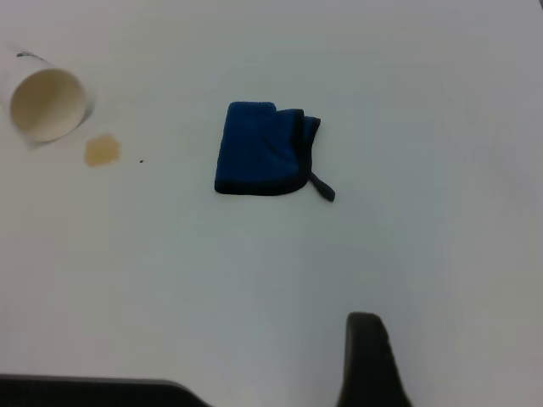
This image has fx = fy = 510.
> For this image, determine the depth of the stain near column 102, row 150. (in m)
0.600 m
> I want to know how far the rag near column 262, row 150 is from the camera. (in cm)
57.7 cm
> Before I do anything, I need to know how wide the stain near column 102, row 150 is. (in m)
0.041 m
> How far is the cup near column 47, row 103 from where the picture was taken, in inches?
23.9 in
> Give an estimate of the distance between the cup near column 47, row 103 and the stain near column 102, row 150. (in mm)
87 mm
